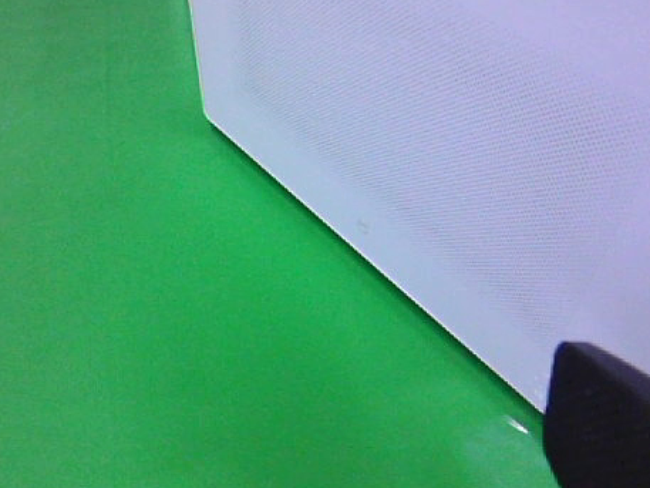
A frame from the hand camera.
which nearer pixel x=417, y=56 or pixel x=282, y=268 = Pixel x=417, y=56.
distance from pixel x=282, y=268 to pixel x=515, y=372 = 0.155 m.
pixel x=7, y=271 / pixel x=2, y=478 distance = 0.142 m.
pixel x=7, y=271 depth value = 0.453 m.
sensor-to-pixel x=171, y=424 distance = 0.387 m.
